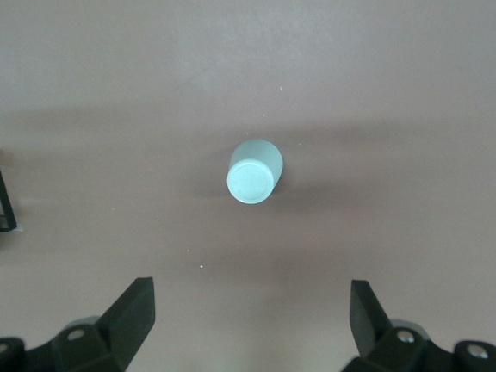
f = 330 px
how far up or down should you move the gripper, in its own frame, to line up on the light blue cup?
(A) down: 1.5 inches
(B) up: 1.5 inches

B

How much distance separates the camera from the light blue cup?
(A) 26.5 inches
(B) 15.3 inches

B

